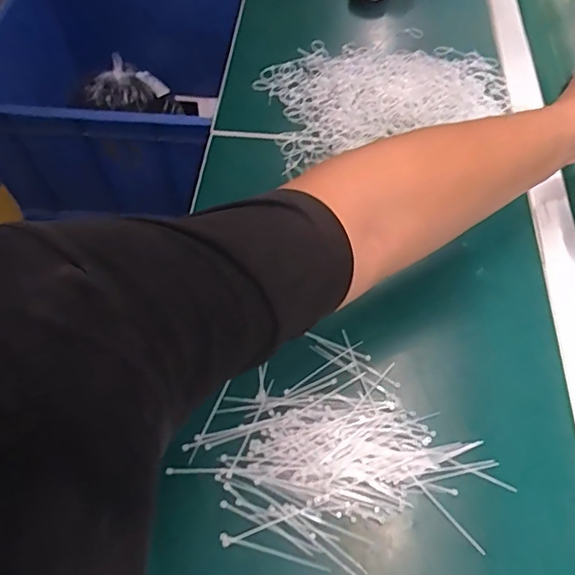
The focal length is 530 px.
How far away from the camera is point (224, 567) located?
38.1 cm

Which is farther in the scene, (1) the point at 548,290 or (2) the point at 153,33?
(2) the point at 153,33

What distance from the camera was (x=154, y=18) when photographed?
1138mm

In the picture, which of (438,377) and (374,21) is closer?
(438,377)

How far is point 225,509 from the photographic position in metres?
0.397

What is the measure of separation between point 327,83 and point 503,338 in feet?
1.196

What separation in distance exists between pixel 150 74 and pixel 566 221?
1034mm

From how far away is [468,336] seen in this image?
47.1 cm

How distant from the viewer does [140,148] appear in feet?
3.015

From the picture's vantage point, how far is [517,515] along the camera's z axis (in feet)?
1.275

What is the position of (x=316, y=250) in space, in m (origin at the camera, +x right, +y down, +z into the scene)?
(0.017, -0.021, 0.289)

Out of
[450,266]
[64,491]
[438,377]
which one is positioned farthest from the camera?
[450,266]

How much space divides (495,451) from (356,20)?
594 mm

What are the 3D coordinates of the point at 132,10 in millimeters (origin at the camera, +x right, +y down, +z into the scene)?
(-331, -599, 1120)

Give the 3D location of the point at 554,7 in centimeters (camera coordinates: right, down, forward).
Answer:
(54.3, -57.0, 99.7)

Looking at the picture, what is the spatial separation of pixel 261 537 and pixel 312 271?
215 mm

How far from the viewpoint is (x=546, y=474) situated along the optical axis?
15.85 inches

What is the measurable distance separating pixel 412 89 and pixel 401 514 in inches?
17.69

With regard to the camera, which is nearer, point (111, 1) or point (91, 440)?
point (91, 440)

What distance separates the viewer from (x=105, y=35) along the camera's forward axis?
1.147 m

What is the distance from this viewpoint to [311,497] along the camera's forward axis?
39.7 cm

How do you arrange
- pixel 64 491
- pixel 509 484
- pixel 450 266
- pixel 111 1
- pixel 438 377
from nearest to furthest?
1. pixel 64 491
2. pixel 509 484
3. pixel 438 377
4. pixel 450 266
5. pixel 111 1

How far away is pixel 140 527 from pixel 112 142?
79.3 centimetres
